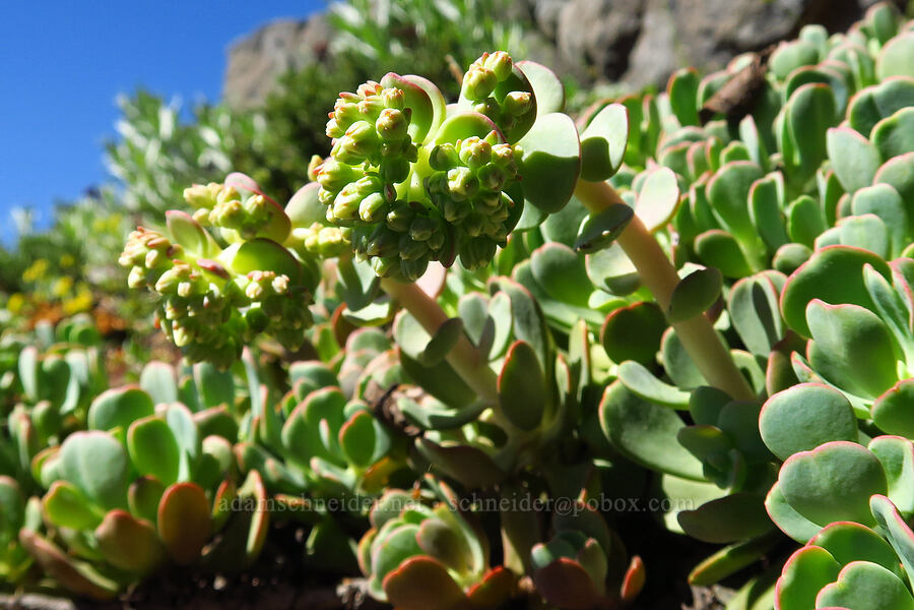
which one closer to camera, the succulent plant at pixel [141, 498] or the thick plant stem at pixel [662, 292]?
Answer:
The thick plant stem.
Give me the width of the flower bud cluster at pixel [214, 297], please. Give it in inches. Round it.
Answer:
2 in.
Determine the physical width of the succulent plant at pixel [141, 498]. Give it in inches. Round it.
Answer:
3 in.
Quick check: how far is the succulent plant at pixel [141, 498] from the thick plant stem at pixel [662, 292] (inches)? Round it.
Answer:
6 in.
